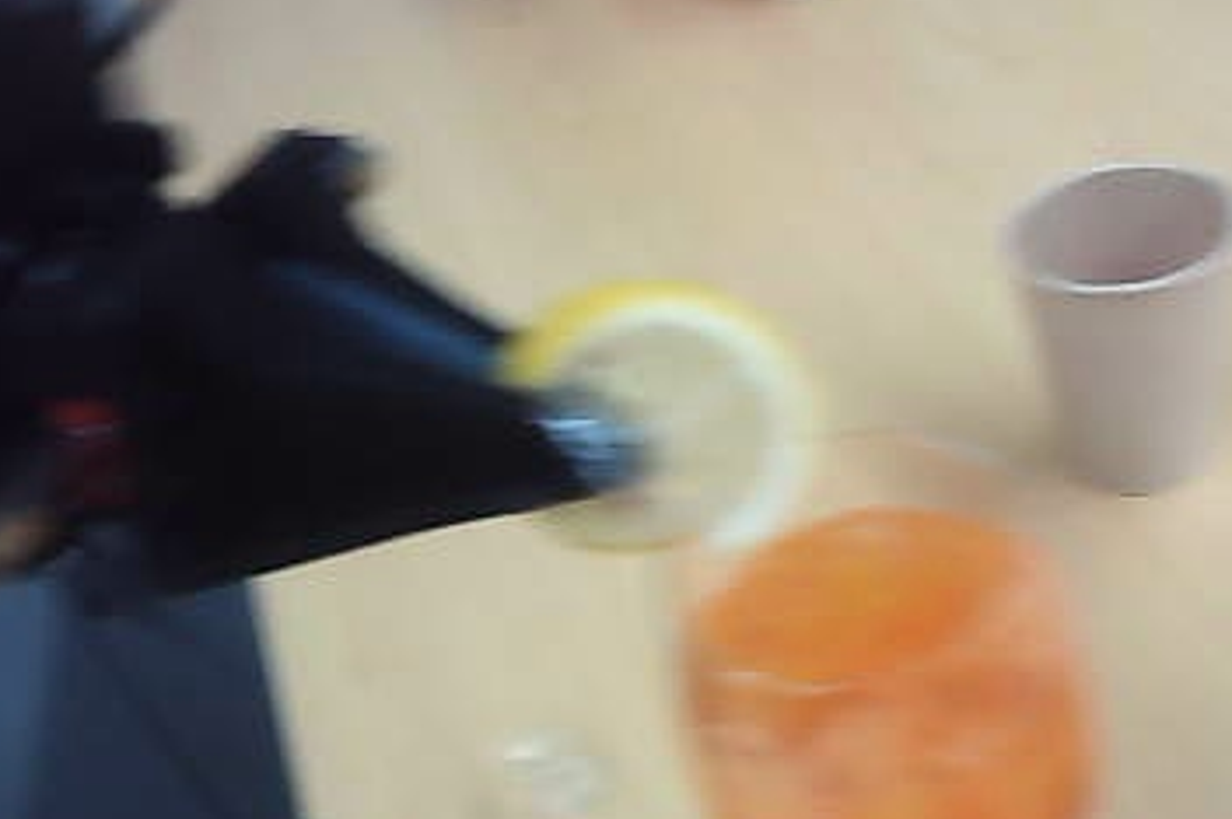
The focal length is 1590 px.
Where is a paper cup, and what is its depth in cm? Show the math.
Pixel: (1125, 246)
Edges: (1123, 166), (1123, 491)
Size in the image = 491 − 166 = 325 px
True size ≈ 10.9 cm
Depth = focal length × true size ÷ size in the image = 1590 × 10.9 ÷ 325 = 53.3 cm
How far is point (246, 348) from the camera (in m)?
0.252
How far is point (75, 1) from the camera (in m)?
0.240
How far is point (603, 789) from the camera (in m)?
0.507
